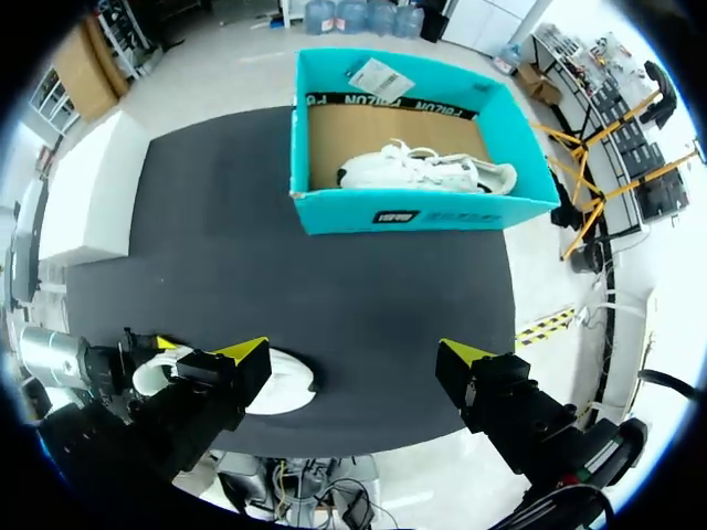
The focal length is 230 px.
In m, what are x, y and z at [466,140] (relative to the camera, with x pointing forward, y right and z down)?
(0.431, 0.248, -0.268)

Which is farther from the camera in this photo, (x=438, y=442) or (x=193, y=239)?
(x=438, y=442)

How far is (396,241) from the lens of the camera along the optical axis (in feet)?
1.261

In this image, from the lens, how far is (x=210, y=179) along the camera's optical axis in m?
0.363

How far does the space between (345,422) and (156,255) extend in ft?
1.519

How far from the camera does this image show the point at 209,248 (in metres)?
0.346

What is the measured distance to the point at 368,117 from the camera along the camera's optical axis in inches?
16.12

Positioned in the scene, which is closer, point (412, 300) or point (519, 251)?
point (412, 300)

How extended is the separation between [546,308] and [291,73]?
2585 mm

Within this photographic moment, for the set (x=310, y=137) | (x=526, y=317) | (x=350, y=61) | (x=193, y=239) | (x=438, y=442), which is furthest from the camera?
(x=526, y=317)

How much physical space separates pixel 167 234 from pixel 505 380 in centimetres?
50.4

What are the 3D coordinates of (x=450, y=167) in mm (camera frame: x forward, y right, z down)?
(303, 138, -136)

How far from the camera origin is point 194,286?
1.094ft

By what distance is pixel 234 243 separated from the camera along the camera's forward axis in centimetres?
35.3

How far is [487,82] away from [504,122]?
3.60 inches

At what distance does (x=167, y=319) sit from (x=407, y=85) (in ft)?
2.072

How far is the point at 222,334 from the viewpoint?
328 mm

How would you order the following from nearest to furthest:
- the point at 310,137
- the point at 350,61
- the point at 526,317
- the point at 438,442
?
the point at 350,61 < the point at 310,137 < the point at 438,442 < the point at 526,317

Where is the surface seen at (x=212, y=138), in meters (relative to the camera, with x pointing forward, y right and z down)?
(0.376, -0.300, -0.256)

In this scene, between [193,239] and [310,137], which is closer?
[193,239]

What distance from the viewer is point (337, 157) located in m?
0.388

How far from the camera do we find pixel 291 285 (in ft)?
1.163

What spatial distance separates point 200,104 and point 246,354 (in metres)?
2.021
